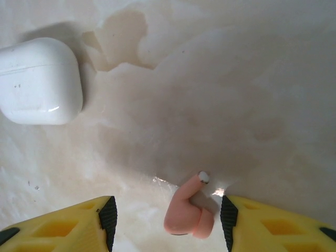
**how much to nudge the hand left or right for the loose pink earbud at (186, 212)
Report lengths in millimetres.**
Right: 8 mm.

**how much to nudge the hand left or right for the closed white case at (41, 81)
(A) left: 62 mm (B) right: 62 mm**
A

**Going 21 mm along the direction the fingers point: short of the closed white case at (41, 81) still?
(A) Yes (B) No**
A

